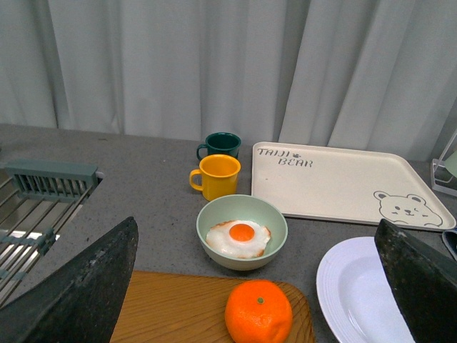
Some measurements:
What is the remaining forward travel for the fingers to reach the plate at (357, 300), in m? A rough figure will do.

Along the tool axis, the plate at (357, 300) sits beyond the tool tip by 0.17 metres.

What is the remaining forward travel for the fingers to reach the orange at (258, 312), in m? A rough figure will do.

Along the tool axis, the orange at (258, 312) sits beyond the tool tip by 0.11 metres.

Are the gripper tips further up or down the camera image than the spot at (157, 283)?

The gripper tips are further up in the camera image.

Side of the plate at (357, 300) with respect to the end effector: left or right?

Horizontally, the plate at (357, 300) is offset from the gripper to the right.

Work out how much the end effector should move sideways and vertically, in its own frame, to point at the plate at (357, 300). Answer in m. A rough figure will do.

The in-plane displacement from the gripper axis to the plate at (357, 300) amounts to 0.17 metres right and 0.27 metres down.

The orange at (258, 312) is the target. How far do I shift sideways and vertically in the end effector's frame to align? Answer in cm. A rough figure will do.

Aligning the claw with the orange at (258, 312) in the tool frame takes 2 centimetres right and 21 centimetres down.

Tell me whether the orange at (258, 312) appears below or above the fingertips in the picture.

The orange at (258, 312) appears below the fingertips in the picture.

